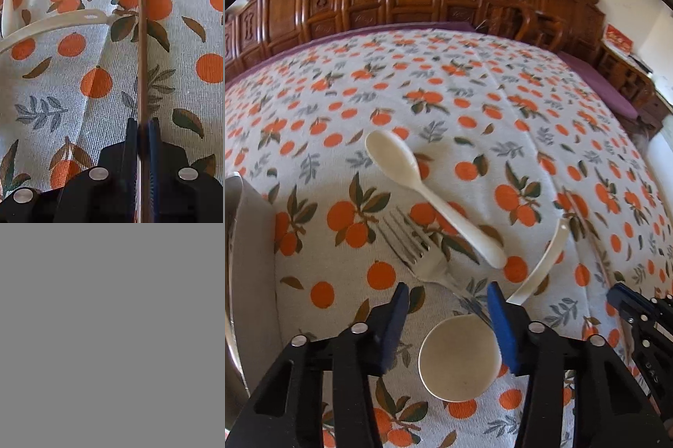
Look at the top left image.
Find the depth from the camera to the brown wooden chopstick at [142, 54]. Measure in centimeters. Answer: 14.7cm.
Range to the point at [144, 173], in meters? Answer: 0.115m.
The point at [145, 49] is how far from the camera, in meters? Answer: 0.150m.
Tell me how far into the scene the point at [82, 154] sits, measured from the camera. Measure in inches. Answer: 5.3in.
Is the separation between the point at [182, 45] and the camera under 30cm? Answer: Yep.
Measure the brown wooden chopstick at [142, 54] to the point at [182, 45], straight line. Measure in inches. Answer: 1.1in.
